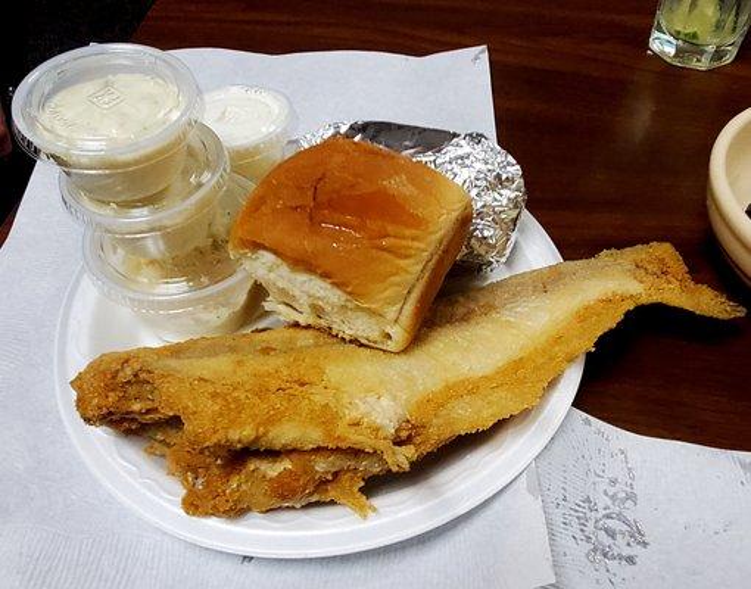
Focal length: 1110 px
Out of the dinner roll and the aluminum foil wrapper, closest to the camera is the dinner roll.
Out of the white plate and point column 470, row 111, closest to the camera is the white plate.
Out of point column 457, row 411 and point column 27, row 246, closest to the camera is point column 457, row 411.
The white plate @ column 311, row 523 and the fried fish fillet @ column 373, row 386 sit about 5.8 cm from each other.
